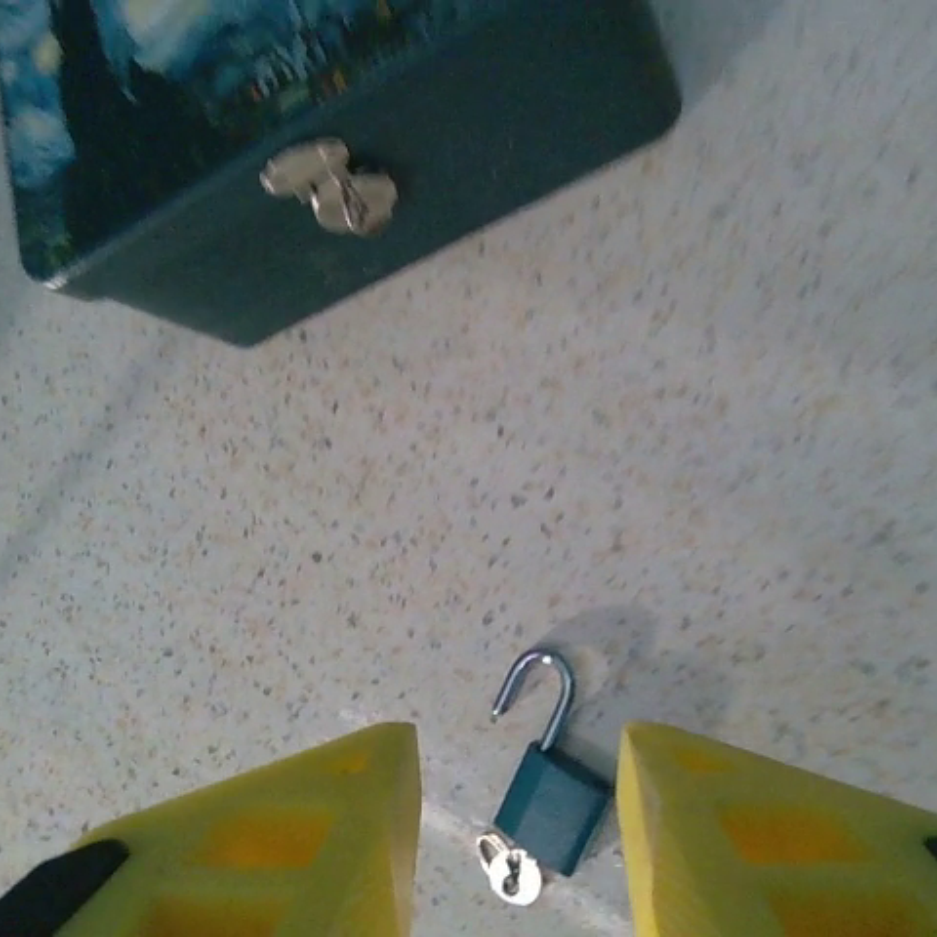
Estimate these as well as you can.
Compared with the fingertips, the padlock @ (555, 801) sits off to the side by 0.01m to the right.
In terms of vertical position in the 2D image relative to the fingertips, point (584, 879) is further down.
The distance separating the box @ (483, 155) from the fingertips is 0.16m.
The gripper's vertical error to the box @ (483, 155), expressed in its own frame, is 0.06m up.
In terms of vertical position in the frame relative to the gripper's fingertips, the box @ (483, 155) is further up.
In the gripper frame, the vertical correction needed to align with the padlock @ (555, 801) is 0.09m down.
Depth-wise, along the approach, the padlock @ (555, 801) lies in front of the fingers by 0.07m.
